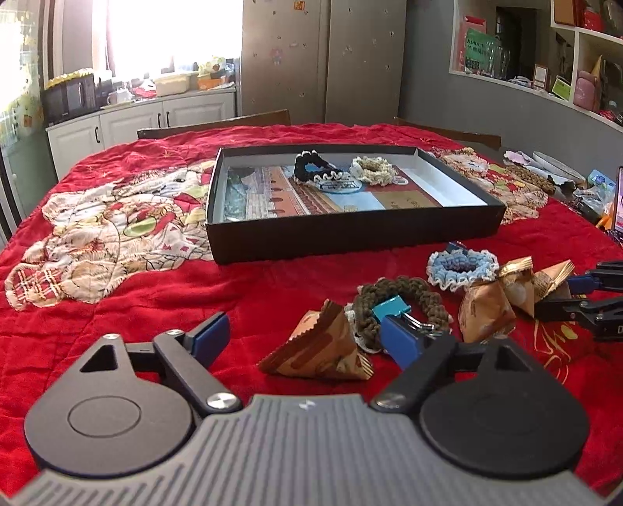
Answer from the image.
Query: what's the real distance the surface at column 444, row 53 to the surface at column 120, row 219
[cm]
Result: About 159.2 cm, straight-line.
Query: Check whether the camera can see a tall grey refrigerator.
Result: yes
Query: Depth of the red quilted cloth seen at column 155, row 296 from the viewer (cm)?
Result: Close to 20.0 cm.
